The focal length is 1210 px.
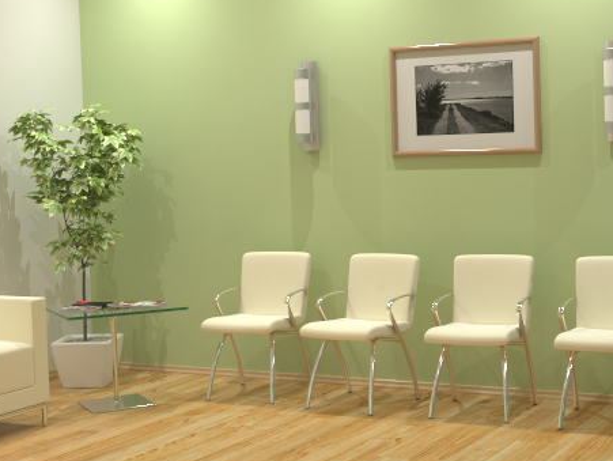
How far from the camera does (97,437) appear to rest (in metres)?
6.75

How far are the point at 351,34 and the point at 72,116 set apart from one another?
229 cm

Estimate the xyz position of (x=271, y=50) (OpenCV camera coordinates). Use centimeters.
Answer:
(-23, -120, 805)

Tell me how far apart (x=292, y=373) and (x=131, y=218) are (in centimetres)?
168

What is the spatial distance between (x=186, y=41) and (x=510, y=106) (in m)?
2.44

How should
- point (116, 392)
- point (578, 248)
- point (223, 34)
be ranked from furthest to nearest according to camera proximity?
point (223, 34), point (116, 392), point (578, 248)

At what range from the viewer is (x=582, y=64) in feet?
22.9

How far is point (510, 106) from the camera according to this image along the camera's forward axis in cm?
721

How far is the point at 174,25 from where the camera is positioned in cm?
843

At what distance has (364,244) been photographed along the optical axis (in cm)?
780

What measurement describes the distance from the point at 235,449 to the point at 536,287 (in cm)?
212

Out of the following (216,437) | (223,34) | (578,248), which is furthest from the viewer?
(223,34)

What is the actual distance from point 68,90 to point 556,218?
146 inches

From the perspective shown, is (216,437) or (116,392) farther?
(116,392)

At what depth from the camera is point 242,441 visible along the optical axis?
6500mm

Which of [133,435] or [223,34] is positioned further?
[223,34]

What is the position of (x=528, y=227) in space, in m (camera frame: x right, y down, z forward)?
(1.34, -0.02, 7.22)

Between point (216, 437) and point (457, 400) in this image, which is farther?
point (457, 400)

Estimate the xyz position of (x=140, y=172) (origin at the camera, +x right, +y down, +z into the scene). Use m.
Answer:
(-1.18, -0.42, 8.68)

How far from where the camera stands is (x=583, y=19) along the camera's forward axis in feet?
22.8

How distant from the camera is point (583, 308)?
682 centimetres

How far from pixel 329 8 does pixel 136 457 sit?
3187 millimetres

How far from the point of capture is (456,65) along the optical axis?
7373 mm
